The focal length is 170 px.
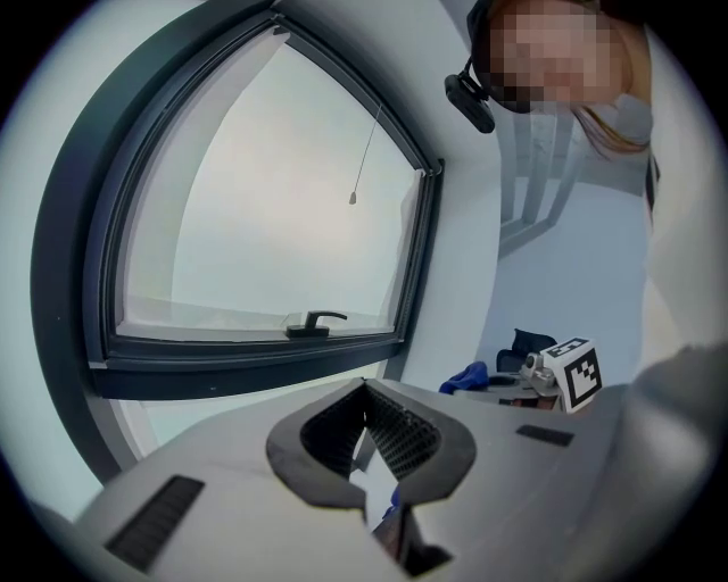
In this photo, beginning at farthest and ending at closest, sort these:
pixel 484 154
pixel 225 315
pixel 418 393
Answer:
pixel 484 154, pixel 225 315, pixel 418 393

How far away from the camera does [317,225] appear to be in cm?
40.6

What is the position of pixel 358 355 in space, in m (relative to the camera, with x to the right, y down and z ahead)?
(-0.013, 0.194, 0.511)

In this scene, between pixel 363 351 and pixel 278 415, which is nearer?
pixel 278 415

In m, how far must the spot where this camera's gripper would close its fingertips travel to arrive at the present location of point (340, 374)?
0.47

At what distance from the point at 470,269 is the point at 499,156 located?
1.804 feet

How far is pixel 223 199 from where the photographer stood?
0.24 m

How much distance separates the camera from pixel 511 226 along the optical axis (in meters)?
1.27

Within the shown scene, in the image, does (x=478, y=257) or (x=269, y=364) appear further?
(x=478, y=257)

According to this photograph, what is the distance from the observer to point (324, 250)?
0.43 meters

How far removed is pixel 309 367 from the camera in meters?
0.38

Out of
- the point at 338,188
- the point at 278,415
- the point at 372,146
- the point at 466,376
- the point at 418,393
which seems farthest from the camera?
the point at 372,146

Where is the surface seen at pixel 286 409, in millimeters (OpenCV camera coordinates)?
(-37, 56, 69)

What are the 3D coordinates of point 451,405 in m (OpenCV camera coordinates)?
(0.042, 0.054, 0.069)

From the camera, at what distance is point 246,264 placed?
0.995 ft

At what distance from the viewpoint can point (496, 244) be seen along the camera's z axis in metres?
0.53

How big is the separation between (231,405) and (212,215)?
0.40 m

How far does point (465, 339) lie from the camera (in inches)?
22.01

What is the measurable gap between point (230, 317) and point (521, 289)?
6.191 ft

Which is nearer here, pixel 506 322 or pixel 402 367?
pixel 402 367

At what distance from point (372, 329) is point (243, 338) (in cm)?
43.0

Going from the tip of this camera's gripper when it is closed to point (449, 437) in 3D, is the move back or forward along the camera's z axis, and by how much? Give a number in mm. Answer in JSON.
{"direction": "back", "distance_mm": 63}

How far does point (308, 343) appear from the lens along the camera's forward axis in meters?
0.38

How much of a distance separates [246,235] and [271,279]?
0.342 feet

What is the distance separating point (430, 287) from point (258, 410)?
2.285 feet

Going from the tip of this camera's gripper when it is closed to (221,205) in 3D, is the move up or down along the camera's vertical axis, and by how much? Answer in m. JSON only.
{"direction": "up", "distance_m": 0.215}

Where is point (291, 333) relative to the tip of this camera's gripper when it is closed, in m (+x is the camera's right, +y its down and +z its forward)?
(-0.168, 0.039, 0.254)
